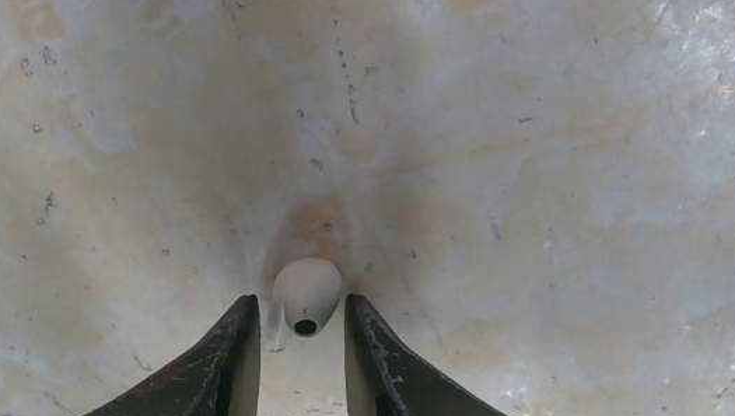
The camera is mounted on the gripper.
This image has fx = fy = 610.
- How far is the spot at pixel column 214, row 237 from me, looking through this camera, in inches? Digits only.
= 5.8
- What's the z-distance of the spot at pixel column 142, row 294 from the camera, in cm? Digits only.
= 15.9
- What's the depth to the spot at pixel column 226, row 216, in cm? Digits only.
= 14.5
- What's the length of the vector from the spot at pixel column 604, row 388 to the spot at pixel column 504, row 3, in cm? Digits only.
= 9.4
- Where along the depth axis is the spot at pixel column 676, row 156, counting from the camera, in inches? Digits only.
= 4.9
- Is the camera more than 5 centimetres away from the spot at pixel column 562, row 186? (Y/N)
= Y
